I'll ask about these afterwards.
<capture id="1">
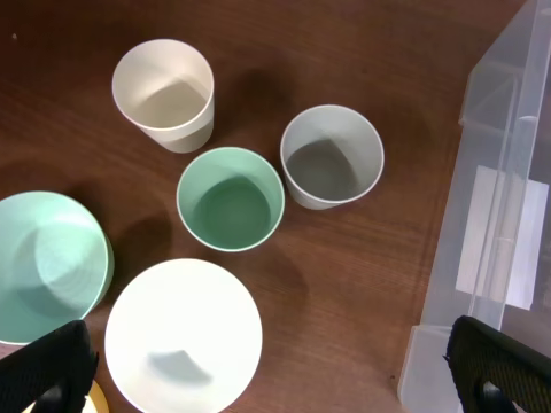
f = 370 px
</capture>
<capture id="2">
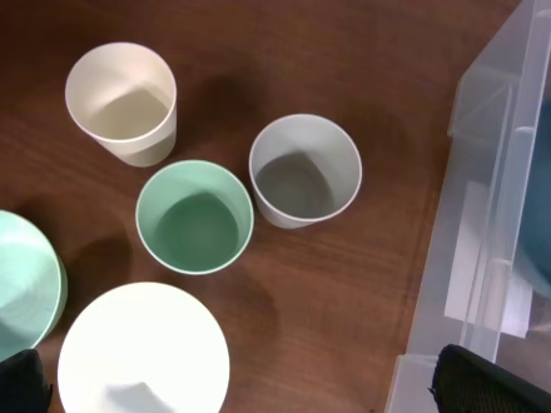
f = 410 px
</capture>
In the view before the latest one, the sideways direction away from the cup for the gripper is right.
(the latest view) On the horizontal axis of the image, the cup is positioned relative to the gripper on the left.
